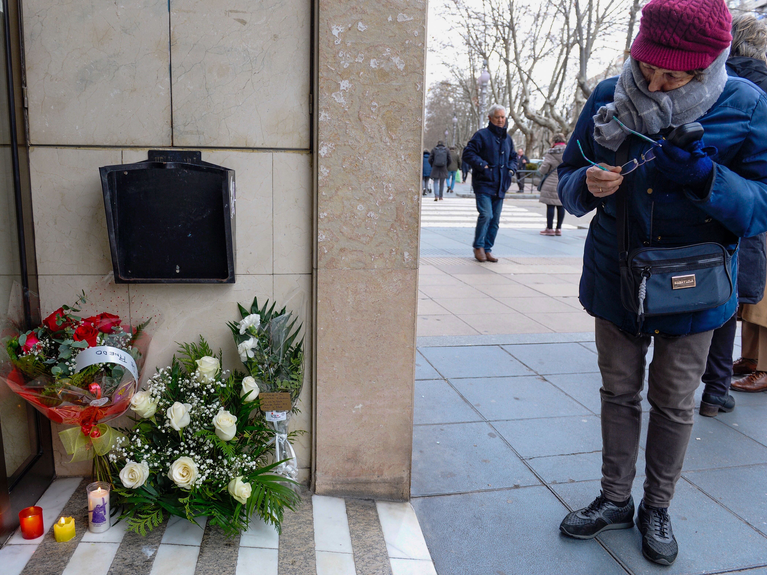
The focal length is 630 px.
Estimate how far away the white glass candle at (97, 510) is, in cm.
249.2
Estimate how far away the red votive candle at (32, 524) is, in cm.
244.3
